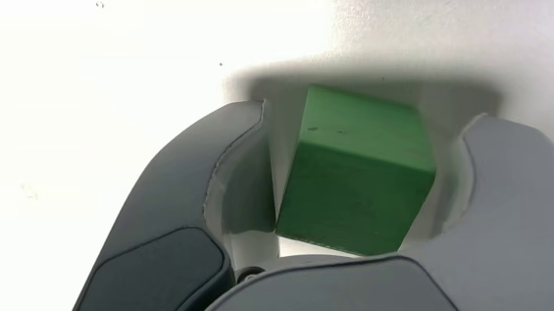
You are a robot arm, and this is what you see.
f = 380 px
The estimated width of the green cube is 39 mm.
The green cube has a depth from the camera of 107 mm.
